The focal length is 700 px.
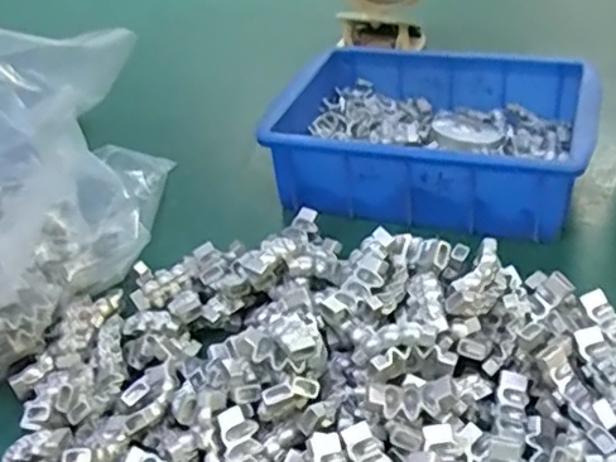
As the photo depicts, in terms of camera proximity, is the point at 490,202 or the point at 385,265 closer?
the point at 385,265

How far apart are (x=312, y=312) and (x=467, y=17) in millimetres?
811

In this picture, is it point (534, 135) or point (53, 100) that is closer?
point (53, 100)

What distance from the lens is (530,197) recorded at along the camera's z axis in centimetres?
48.9

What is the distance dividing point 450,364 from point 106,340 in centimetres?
21.2

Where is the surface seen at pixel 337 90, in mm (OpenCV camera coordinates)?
(27, -129, 642)

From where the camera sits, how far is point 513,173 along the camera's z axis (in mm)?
480

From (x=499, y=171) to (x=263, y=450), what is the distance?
25.0 centimetres

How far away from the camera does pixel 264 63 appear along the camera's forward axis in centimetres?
134.9

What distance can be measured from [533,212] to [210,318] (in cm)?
23.8

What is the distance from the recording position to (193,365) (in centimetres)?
43.1

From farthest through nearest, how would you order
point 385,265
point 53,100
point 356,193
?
point 356,193 > point 53,100 > point 385,265

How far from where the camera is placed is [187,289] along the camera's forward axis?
476 mm

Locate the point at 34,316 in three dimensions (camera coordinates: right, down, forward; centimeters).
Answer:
(-16.9, 5.3, 44.1)

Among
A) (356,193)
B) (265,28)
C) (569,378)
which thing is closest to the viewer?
(569,378)

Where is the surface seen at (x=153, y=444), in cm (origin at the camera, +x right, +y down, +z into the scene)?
(-8.5, 11.7, 38.8)

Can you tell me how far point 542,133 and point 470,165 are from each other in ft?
0.46

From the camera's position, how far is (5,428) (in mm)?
407

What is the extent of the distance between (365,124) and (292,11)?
30.72 inches

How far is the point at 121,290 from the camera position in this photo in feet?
1.58

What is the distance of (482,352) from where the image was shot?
0.39 metres

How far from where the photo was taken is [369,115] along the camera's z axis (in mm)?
611
